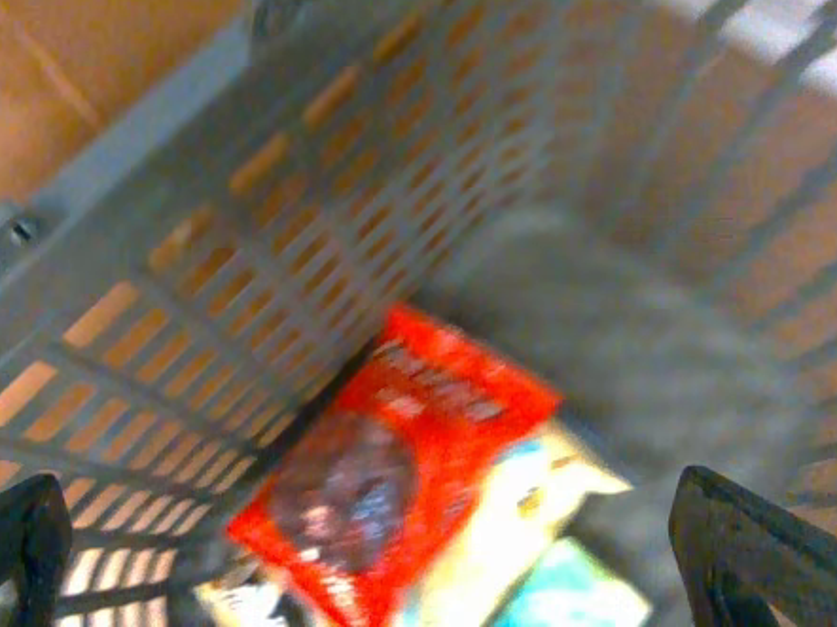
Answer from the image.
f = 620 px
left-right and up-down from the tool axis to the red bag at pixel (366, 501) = 0.004m left, 0.164m down
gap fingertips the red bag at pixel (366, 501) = 0.231m
